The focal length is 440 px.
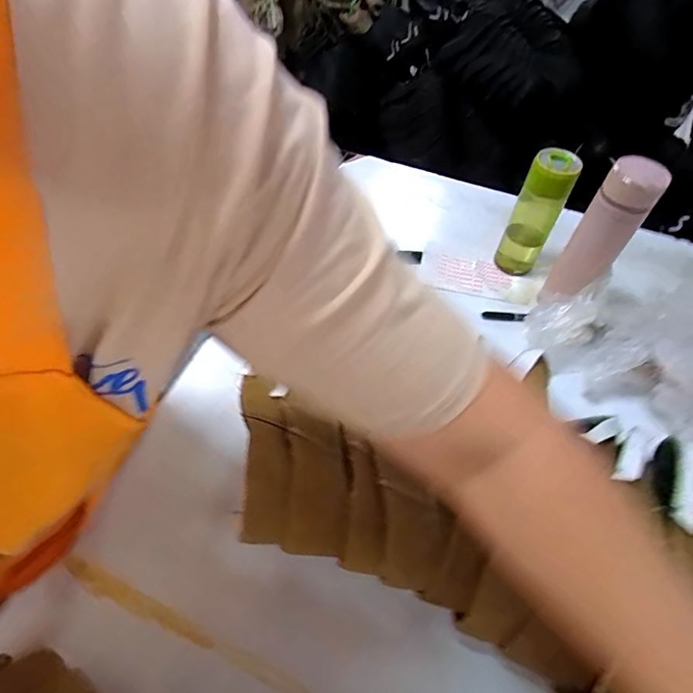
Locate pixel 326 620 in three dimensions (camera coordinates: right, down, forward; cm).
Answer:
(-2.0, 27.4, 44.4)

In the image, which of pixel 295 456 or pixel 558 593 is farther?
pixel 295 456

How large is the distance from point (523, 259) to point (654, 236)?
33.2cm

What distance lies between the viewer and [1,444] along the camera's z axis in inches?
7.02

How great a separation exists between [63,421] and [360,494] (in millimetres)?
255

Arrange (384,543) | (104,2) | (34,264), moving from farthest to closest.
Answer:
(384,543)
(34,264)
(104,2)

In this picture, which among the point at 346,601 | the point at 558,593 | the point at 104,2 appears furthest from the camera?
the point at 346,601

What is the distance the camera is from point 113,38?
121 millimetres

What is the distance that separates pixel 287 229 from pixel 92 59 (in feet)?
0.233

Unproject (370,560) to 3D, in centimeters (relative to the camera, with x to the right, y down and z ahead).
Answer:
(2.1, 18.8, 39.0)

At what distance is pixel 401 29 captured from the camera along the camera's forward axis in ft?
5.505

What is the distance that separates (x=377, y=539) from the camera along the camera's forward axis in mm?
381

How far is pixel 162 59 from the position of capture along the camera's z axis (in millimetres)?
125

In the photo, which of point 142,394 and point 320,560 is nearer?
point 142,394

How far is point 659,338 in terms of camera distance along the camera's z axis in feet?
1.822

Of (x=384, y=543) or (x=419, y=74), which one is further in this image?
(x=419, y=74)

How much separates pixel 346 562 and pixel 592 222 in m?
0.541

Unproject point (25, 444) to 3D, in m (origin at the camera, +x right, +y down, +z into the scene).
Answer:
(-0.135, 0.041, 0.187)

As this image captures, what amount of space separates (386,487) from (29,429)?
275 millimetres

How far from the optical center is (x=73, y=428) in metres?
0.197

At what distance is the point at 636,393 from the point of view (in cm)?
60.9

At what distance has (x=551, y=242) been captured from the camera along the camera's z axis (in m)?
1.018

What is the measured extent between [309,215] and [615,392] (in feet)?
2.033
